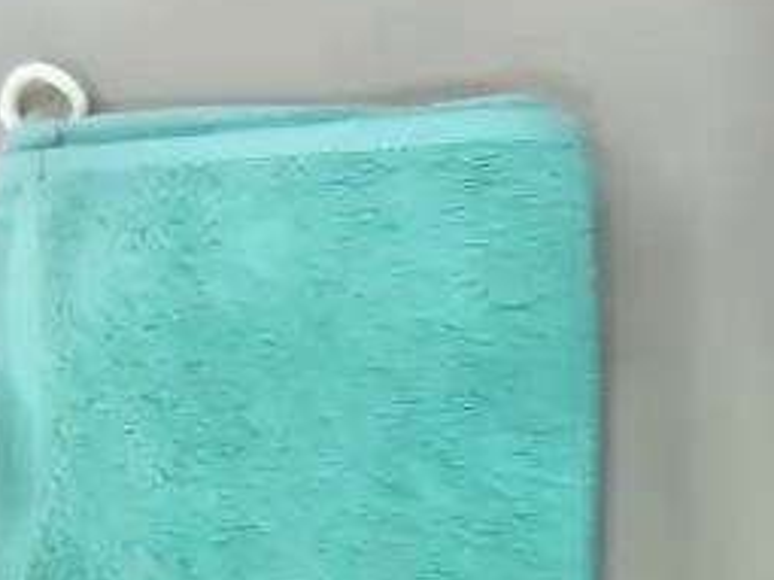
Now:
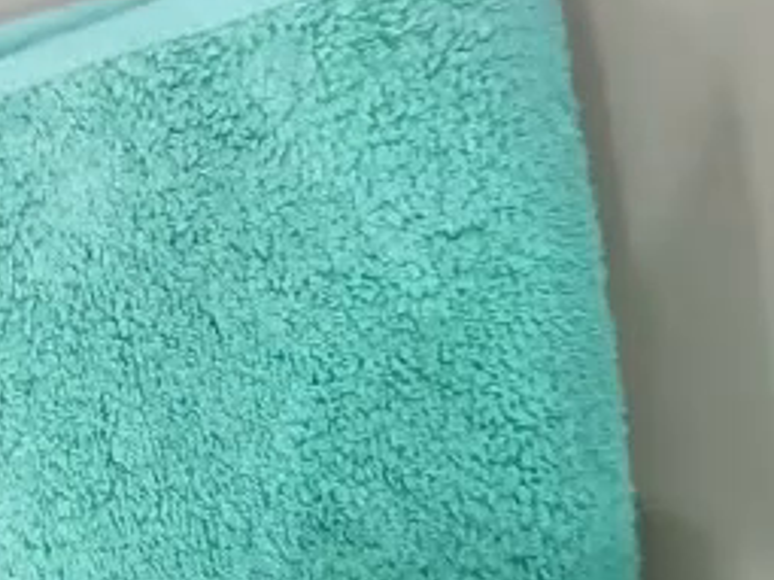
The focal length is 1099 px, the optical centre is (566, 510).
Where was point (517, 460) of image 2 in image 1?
[530, 452]
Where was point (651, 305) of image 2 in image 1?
[622, 367]
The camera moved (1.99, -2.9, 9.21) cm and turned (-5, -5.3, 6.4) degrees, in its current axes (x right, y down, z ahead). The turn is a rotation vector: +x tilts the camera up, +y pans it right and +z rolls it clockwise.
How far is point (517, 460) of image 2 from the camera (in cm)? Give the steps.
Match in image 1: (530, 452)
Lens distortion: small
With the camera's turn undone = (530, 452) rotated by (5, 5.3, -6.4) degrees = (620, 354)
Shift in y = 354 - 460 = -106 px
Pixels from centre = 354 - 510 = -156 px
Depth = (focal length * move down - pixels from centre * move ahead) / shift = (1099 * (-2.9) - (-156) * 9.21) / (-106) = (-3187.1 - (-1436.76)) / (-106) = -1750.34 / (-106) = 16.5 cm
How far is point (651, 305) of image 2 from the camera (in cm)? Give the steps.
Match in image 1: (622, 367)
Lens distortion: small
With the camera's turn undone = (622, 367) rotated by (5, 5.3, -6.4) degrees = (704, 255)
Shift in x = 704 - 651 = 53 px
Pixels from centre = 704 - 566 = 138 px
Depth = (focal length * move right - pixels from centre * move ahead) / shift = (1099 * 1.99 - 138 * 9.21) / 53 = (2187.01 - 1270.98) / 53 = 916.03 / 53 = 17.3 cm
